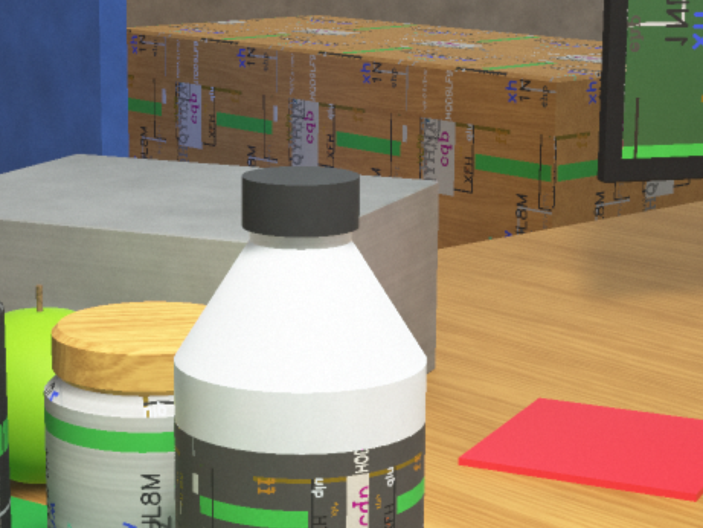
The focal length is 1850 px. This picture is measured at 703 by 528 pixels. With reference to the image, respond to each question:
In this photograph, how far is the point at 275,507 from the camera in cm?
45.3

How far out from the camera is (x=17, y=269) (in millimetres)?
767

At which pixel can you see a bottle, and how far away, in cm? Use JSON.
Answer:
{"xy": [299, 441], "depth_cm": 44.9}

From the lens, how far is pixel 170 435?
0.532 meters

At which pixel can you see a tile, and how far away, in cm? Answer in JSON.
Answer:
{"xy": [612, 447], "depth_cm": 75.8}

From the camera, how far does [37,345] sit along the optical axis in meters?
0.684

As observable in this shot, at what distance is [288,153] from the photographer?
2.059 meters

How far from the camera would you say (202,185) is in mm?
847

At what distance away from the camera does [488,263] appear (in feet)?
3.689

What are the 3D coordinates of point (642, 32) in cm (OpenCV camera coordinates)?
(14.0, -11.1, 89.6)

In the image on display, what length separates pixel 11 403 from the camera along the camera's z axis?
0.677 meters
